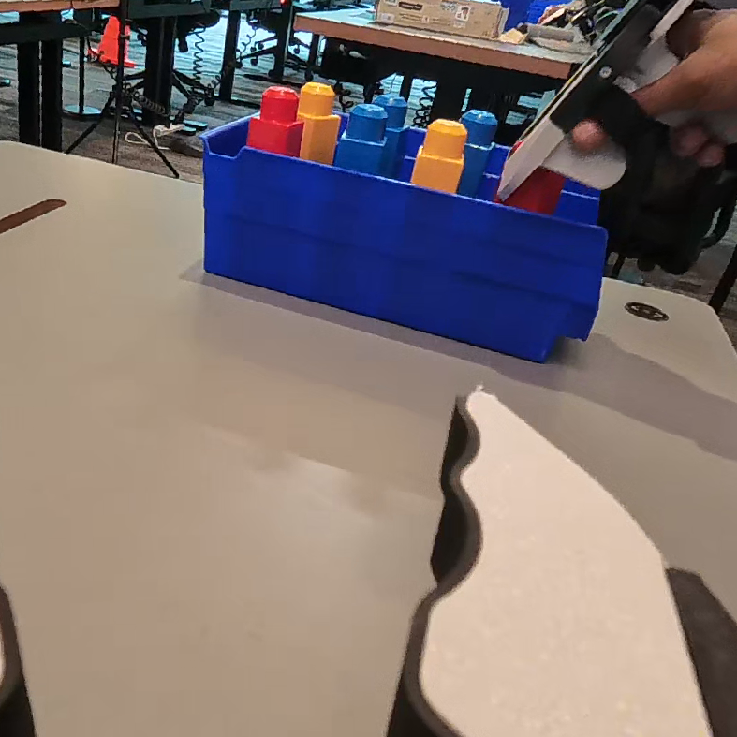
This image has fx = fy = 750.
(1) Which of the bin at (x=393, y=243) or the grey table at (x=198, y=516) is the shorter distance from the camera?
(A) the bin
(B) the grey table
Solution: B
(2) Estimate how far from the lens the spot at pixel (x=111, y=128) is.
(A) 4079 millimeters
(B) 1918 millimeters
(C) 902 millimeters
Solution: A
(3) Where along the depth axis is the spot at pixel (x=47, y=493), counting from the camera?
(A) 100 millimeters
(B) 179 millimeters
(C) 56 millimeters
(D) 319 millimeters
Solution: D
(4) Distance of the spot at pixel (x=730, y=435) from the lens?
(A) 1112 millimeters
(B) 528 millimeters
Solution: B
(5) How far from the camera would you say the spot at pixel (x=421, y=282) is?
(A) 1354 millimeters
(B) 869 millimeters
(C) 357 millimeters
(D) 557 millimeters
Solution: D
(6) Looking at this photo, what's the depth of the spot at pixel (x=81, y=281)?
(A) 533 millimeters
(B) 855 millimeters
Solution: A
